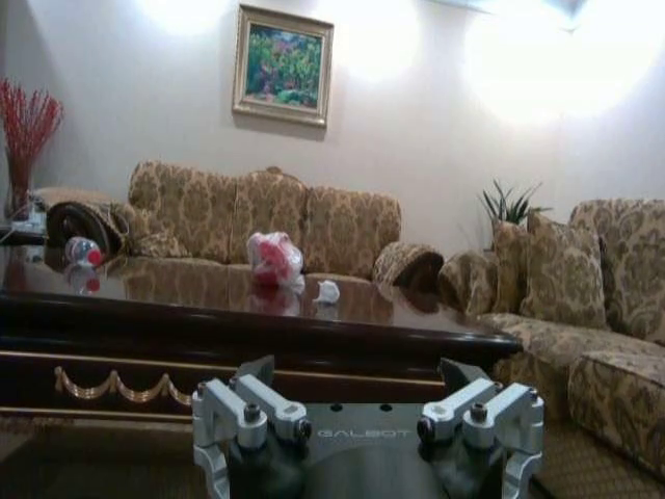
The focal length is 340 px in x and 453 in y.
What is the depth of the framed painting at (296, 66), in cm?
284.7
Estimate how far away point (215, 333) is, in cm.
77.4
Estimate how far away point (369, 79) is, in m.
2.961
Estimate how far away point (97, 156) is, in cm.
271.4
